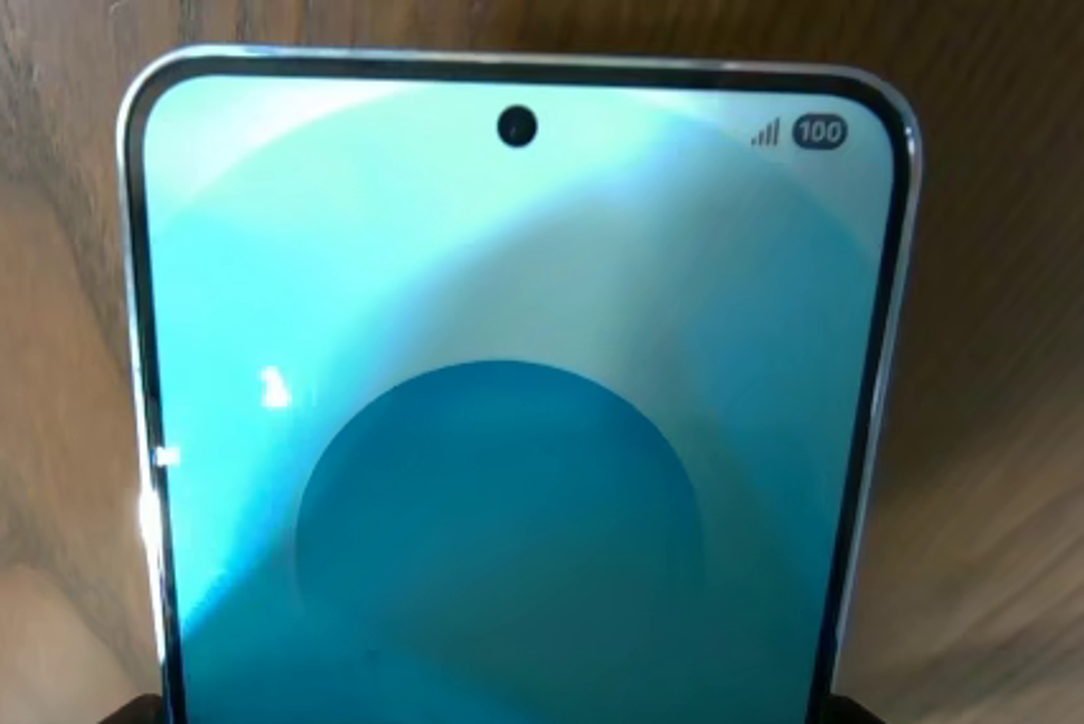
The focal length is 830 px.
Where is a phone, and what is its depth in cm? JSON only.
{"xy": [516, 275], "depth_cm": 7.5}
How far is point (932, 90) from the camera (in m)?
0.118
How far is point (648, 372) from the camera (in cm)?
7.7
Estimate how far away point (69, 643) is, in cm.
20.7
